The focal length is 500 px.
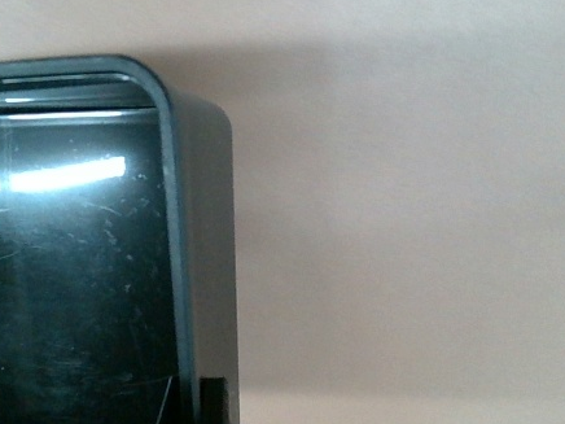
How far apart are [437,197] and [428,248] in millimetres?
36

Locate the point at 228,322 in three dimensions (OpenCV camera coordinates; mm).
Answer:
(-20, 41, 185)

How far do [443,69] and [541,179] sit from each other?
0.10 metres

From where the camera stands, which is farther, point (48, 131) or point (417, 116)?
point (417, 116)

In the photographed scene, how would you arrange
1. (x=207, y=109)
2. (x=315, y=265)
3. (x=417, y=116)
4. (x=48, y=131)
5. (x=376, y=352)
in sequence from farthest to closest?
(x=376, y=352) → (x=315, y=265) → (x=417, y=116) → (x=48, y=131) → (x=207, y=109)

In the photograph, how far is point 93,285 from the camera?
0.22 meters

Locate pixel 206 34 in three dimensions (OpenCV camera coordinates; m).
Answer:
(-0.047, -0.109, 0.306)

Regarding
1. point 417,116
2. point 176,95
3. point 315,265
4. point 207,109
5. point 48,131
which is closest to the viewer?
point 176,95

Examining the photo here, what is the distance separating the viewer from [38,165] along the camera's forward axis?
20.6cm

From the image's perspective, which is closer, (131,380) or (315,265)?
(131,380)

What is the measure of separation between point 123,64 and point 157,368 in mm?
151

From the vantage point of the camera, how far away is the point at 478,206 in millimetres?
341

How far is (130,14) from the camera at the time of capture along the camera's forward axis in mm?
302

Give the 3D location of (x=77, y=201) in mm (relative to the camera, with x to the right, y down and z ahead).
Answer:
(-89, -4, 209)

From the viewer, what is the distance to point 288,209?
0.34 m

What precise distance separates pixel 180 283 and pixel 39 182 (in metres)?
0.12

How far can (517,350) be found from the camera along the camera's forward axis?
378 millimetres

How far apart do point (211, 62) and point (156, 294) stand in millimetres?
162

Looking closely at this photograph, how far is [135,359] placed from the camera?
0.729 ft

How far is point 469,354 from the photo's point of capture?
0.38m

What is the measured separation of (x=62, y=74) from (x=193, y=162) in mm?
41

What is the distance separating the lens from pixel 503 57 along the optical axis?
1.011ft

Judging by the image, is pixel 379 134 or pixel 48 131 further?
pixel 379 134
